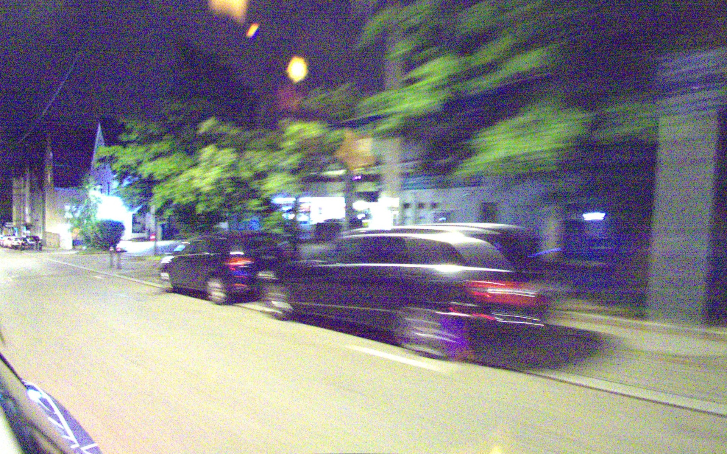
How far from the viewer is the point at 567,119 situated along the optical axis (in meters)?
4.91

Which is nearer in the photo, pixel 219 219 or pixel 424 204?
pixel 219 219

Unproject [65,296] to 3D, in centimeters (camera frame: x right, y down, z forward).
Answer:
(-706, 167, 911)

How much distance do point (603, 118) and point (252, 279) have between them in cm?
642

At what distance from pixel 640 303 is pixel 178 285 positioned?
9.15 meters

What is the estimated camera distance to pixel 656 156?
18.5 feet

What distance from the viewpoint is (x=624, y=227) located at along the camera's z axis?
1962cm

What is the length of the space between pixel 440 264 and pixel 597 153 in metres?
2.86

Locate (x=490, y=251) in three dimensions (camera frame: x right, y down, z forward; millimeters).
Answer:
(1431, 265, 4069)

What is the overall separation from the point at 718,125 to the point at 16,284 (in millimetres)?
17717

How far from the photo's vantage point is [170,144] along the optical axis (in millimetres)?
14422

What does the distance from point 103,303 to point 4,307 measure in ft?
6.28

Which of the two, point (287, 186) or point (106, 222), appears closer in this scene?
point (287, 186)

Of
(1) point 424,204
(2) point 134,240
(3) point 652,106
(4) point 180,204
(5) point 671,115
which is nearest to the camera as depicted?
(5) point 671,115

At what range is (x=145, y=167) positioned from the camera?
1377 cm

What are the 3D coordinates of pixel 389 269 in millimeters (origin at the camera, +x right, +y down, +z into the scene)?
(402, 539, 4734)

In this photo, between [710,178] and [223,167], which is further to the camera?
[223,167]

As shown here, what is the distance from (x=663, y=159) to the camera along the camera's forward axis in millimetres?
5600

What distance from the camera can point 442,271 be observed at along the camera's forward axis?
4245 millimetres

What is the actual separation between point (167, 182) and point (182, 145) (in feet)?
6.70

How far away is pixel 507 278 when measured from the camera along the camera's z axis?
151 inches

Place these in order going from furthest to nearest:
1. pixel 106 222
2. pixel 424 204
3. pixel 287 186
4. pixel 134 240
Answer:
pixel 134 240, pixel 106 222, pixel 424 204, pixel 287 186

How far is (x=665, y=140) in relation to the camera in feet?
20.0
